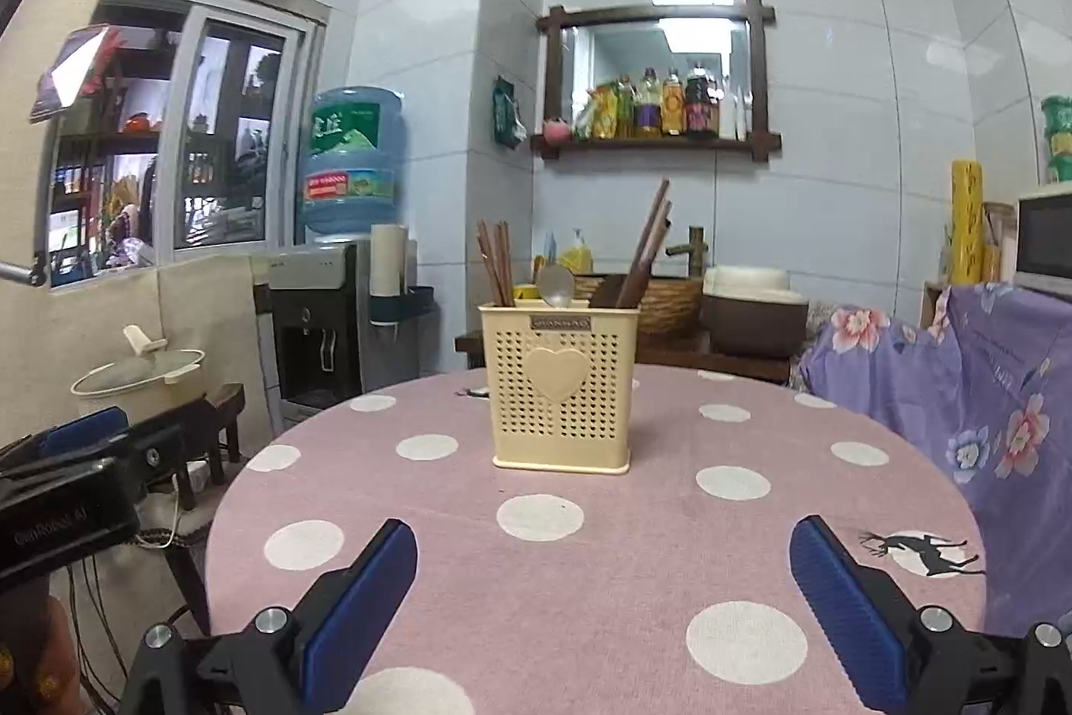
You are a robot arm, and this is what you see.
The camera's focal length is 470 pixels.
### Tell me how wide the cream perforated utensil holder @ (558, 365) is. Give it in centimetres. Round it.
I'd estimate 13 cm.

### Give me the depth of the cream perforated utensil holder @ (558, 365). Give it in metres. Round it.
Around 0.42 m.

